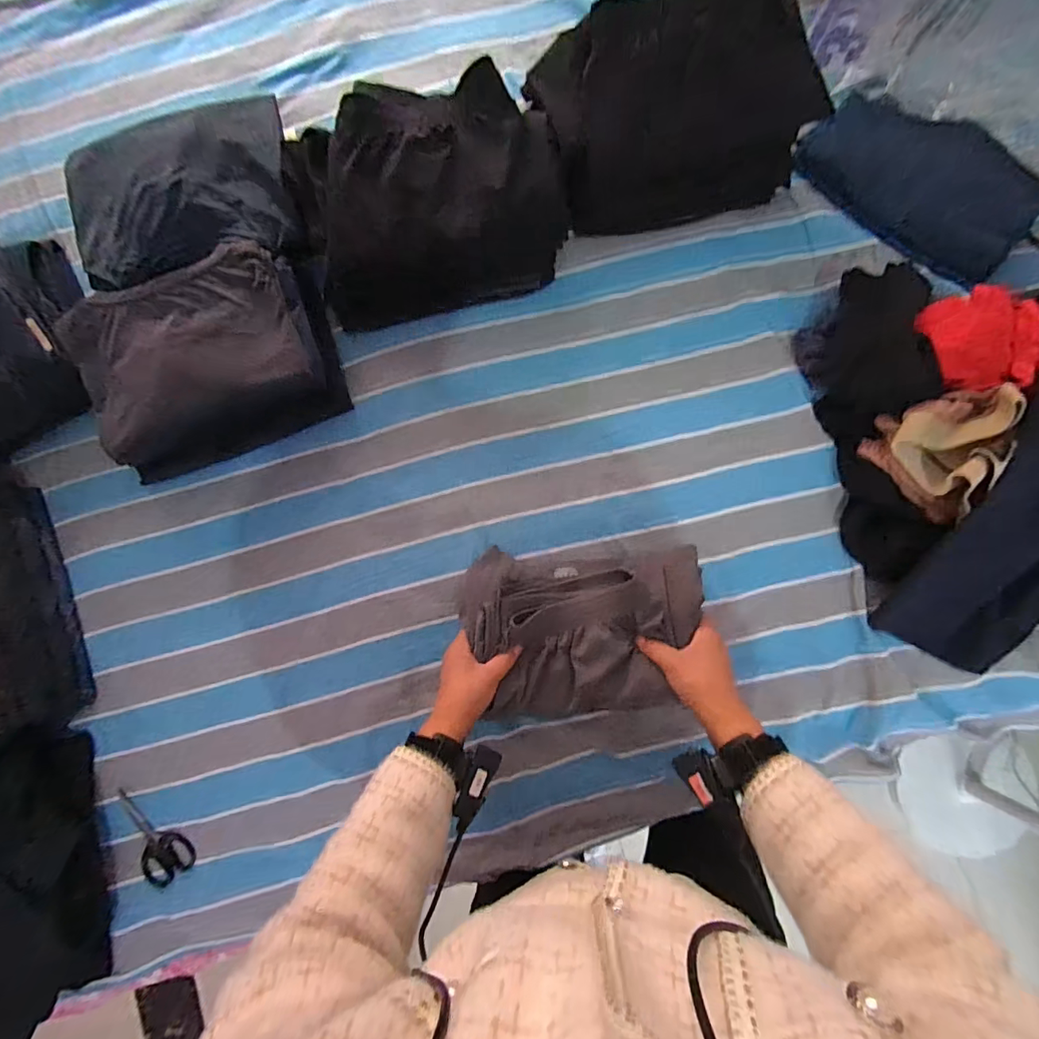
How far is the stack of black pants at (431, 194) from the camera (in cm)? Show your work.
Endpoints: (482, 56), (482, 303)
Real size ≈ 31.9 cm
Apparent size = 303 − 56 = 247 px
Focal length ≈ 480 px
Depth = focal length × real size ÷ apparent size = 480 × 31.9 ÷ 247 = 62.0 cm
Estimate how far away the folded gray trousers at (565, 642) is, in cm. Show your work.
Endpoints: (458, 613), (704, 613)
Real size ≈ 29.4 cm
Apparent size = 704 − 458 = 246 px
Depth = focal length × real size ÷ apparent size = 480 × 29.4 ÷ 246 = 57.4 cm
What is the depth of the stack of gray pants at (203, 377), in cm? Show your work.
Endpoints: (92, 402), (326, 315)
Real size ≈ 33.0 cm
Apparent size = √((326 − 92)² + (402 − 315)²) = 250 px
Depth = focal length × real size ÷ apparent size = 480 × 33.0 ÷ 250 = 63.4 cm
